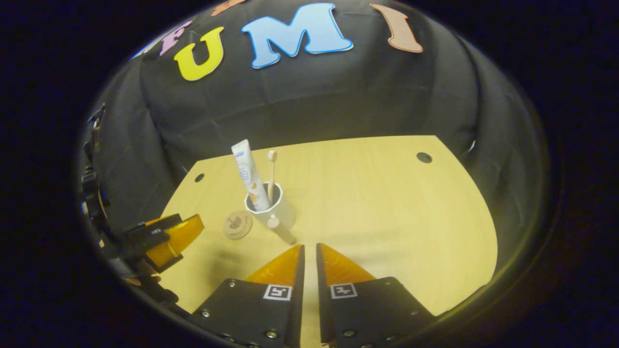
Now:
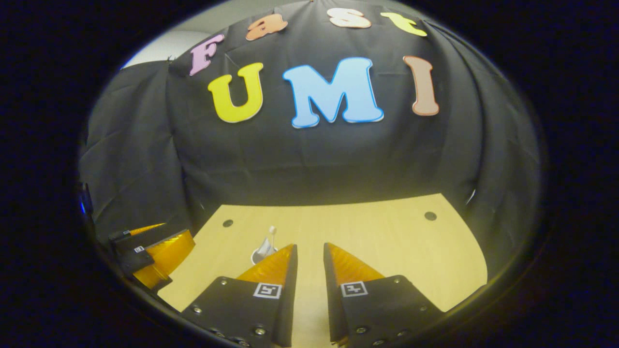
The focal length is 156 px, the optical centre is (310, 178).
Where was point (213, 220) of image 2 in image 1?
[187, 177]
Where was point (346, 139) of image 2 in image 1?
[312, 71]
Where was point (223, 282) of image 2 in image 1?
on the gripper
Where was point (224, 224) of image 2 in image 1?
[196, 179]
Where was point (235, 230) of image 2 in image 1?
[205, 183]
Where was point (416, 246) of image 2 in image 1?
[409, 188]
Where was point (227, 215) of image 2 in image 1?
[199, 170]
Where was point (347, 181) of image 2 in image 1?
[319, 117]
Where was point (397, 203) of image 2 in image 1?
[382, 142]
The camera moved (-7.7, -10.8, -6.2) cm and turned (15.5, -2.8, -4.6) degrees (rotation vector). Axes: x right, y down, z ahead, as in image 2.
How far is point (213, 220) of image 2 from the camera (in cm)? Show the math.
In image 1: (187, 177)
Lens distortion: too large to triangulate
Depth by eye ≈ 65.7 cm
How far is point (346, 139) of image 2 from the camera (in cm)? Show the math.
In image 1: (312, 71)
Lens distortion: too large to triangulate
Depth by eye ≈ 53.4 cm
